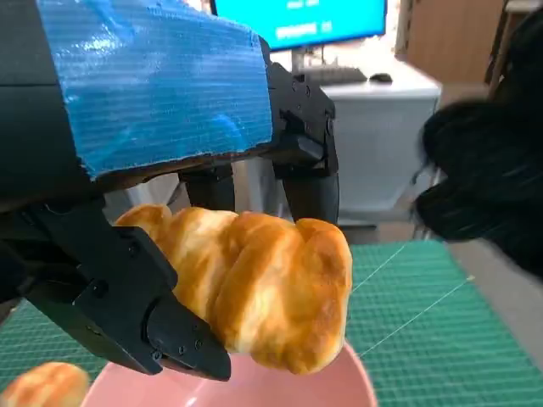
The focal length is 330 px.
Work out how far point x=347, y=158 is from the camera's viewpoint.
Answer: 100.3 cm.
Find the distance between point x=488, y=45 and the camera.
Answer: 253.5 cm.
Check if point x=306, y=267 is closer to camera than point x=429, y=390.
Answer: Yep.
Any idea how far point x=241, y=331 is from point x=277, y=296?
Answer: 1.7 cm.
What's the distance from my viewpoint to point x=277, y=296?
Answer: 11.7 cm.
